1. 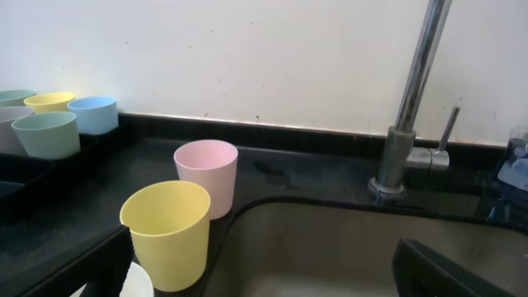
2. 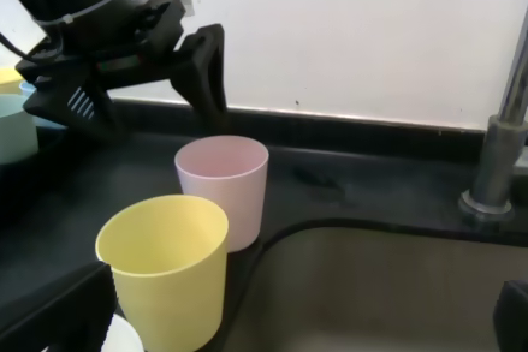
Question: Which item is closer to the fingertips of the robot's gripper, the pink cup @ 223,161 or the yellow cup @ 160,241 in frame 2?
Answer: the yellow cup

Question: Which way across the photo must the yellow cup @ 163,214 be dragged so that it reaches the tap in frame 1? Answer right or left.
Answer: right

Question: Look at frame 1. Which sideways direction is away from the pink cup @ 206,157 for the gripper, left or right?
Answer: right

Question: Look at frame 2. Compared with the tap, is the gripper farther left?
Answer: yep

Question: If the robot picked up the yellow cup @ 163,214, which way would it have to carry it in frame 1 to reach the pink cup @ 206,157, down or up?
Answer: up

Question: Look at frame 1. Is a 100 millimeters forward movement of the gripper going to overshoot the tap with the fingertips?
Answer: nope

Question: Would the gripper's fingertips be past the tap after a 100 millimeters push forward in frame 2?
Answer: nope

